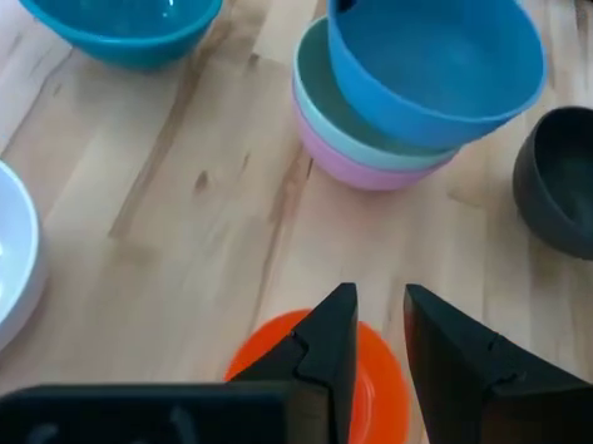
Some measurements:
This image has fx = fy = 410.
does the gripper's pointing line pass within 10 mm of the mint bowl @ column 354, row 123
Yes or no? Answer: No
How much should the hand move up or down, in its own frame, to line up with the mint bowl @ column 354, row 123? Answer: 28 mm up
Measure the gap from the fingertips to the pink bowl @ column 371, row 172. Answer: 197 mm
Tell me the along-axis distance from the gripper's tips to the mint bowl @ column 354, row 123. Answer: 196 mm
